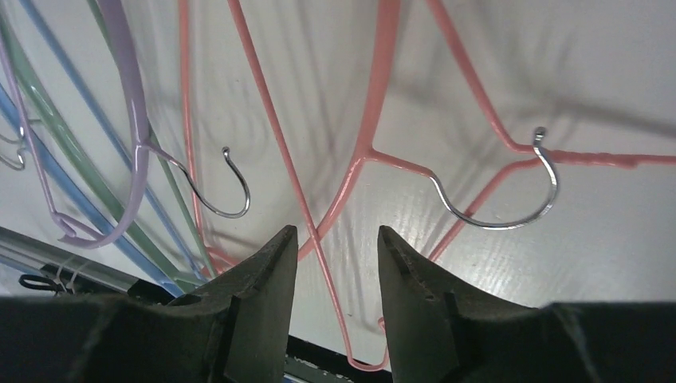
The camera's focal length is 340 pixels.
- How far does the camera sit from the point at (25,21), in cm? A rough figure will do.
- Around 22 cm.
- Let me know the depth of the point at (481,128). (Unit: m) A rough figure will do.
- Around 0.16 m.
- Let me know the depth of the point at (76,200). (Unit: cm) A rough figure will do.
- Around 34 cm.
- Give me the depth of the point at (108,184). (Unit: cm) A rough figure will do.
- Around 30 cm.
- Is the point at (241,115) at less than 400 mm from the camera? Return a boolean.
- True
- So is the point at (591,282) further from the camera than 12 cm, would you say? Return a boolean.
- True
